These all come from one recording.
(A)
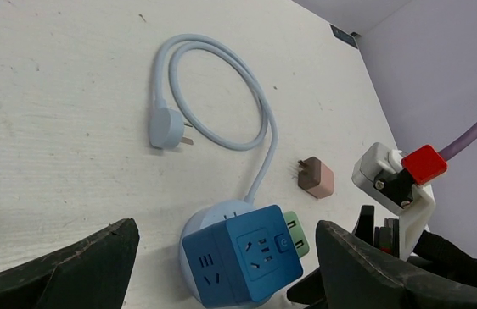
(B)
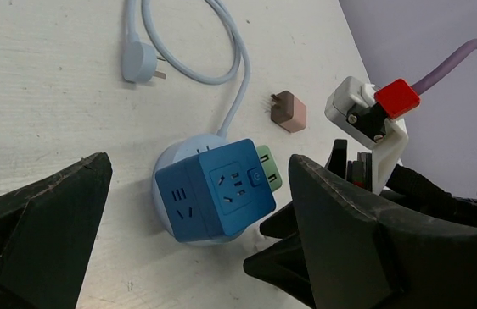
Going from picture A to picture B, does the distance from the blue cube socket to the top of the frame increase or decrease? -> decrease
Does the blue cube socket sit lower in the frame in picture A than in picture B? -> yes
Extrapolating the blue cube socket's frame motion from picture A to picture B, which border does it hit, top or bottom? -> top
